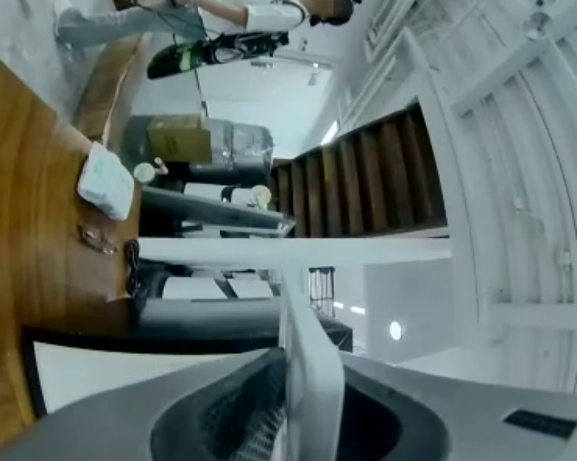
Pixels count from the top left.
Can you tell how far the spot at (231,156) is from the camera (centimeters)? It's about 224.4 cm away.
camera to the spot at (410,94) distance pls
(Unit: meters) The camera is 2.025 m from the spot at (410,94).
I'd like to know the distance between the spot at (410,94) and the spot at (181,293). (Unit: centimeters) Approximately 268.9 cm.
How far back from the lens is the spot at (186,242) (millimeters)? Approximately 1308 mm.
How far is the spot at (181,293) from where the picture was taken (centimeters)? 144.4 cm, roughly.
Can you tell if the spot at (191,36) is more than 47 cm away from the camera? Yes.
